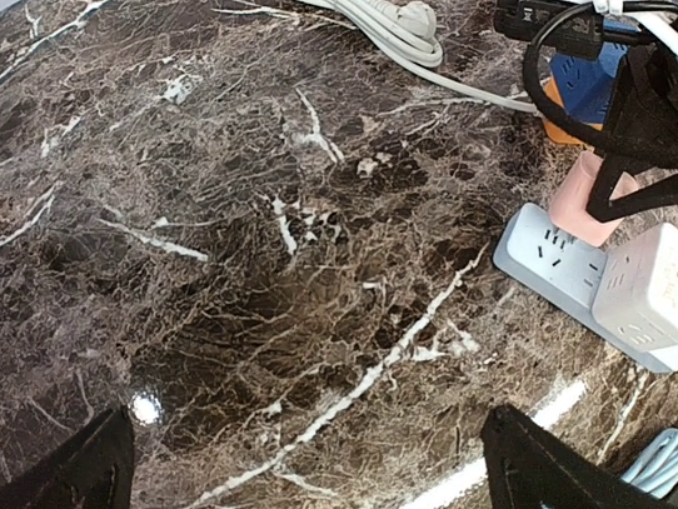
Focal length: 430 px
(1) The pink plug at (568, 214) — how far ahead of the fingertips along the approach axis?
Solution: 13.5 centimeters.
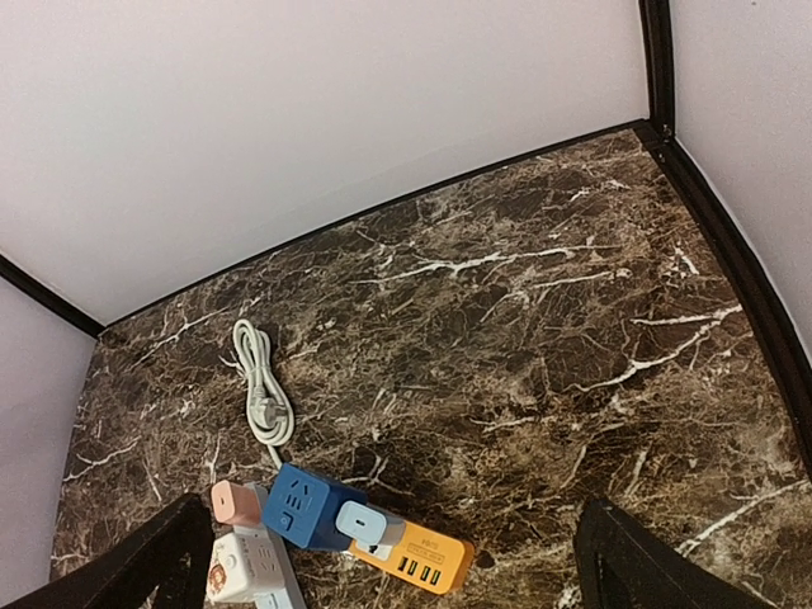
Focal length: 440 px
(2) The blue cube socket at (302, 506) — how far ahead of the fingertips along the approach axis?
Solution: 15.8 centimeters.
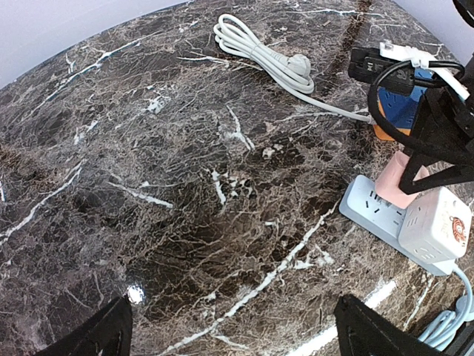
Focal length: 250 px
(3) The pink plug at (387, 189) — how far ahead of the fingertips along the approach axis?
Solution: 12.9 centimeters.
